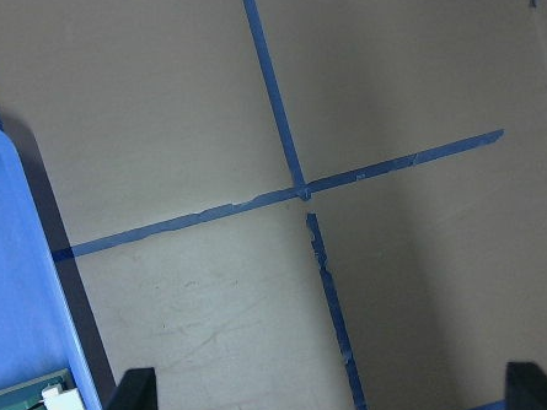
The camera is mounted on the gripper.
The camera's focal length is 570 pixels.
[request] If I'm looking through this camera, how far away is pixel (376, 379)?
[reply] 0.525 m
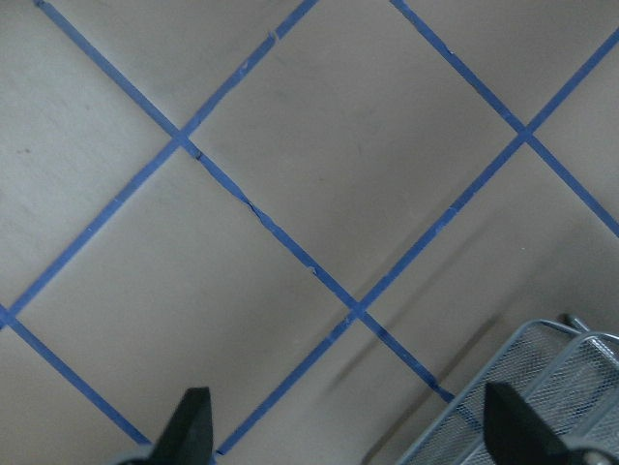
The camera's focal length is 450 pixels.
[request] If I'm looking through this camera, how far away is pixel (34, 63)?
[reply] 0.424 m
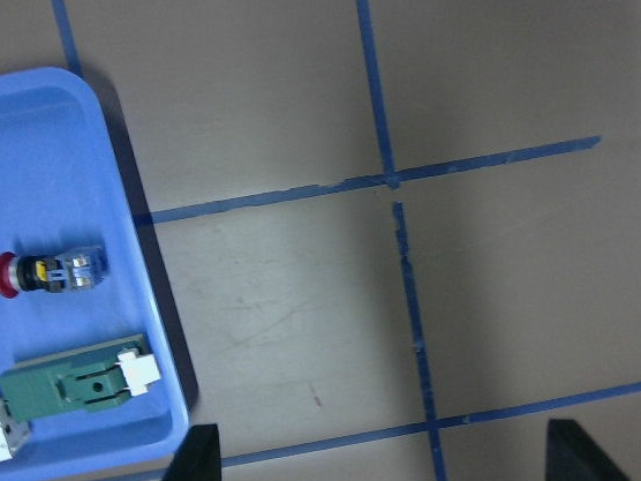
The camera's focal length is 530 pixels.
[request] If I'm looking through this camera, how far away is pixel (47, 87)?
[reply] 0.416 m
